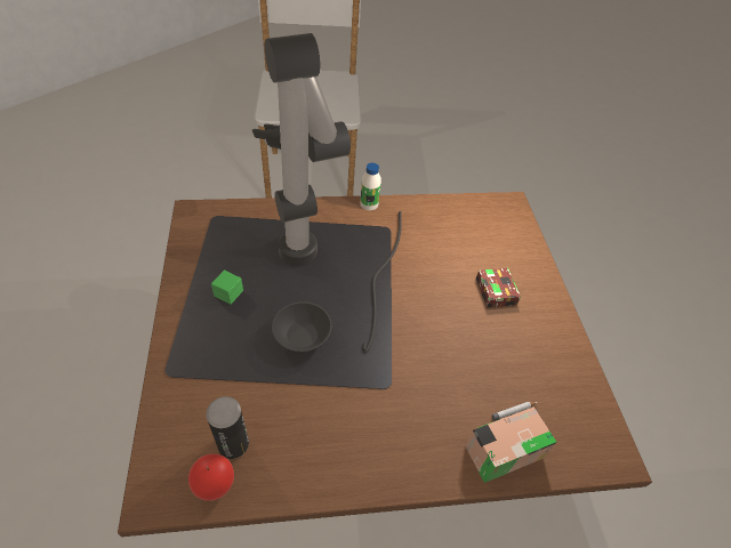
### Compute the depth difference, the block located at (227, 287) minus pixel (505, 429).
191 mm behind.

### Compute the depth difference, the bottle located at (370, 187) minus pixel (497, 475).
370 mm behind.

### Compute the depth difference, pixel (483, 291) minus the box located at (509, 443).
284 mm behind.

### Quick sanity check: pixel (259, 477) more than 400 mm out from the camera? Answer yes or no.
yes

### From where this photo was taken, how far away is pixel (289, 135)?
It's roughly 950 mm from the lens.

### distance from pixel (424, 176) to the block located at (227, 287)?
I get 1804 mm.

### How much distance separates the camera from pixel (424, 176)?
2728 mm, roughly.

### depth of pixel (672, 291)
Roughly 2334 mm.

